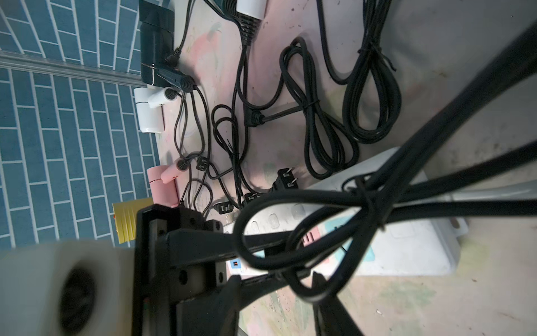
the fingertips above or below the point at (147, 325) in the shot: Above.
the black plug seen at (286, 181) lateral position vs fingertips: 18 mm right.
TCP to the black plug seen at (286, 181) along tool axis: 132 mm.
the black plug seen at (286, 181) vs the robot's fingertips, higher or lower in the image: Higher.
